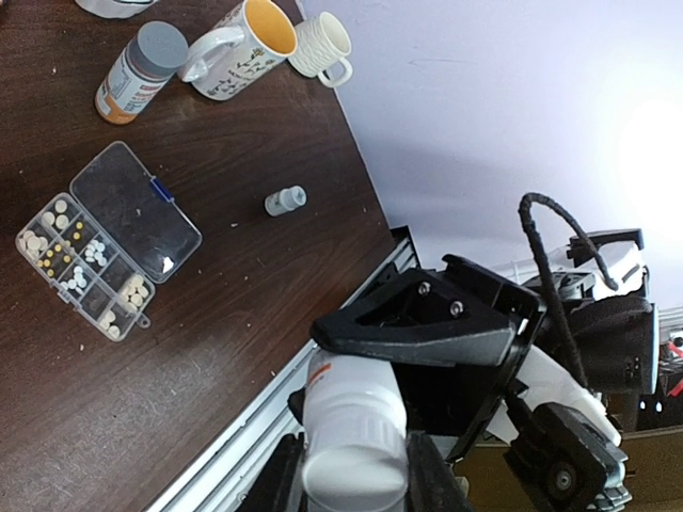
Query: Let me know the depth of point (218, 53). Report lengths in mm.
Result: 331 mm
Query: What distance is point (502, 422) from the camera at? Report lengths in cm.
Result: 16.1 cm
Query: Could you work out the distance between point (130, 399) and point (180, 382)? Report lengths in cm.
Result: 5.7 cm
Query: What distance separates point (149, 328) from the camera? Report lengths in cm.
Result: 30.1 cm
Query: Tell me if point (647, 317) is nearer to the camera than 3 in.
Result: no
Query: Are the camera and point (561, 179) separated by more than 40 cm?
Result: yes
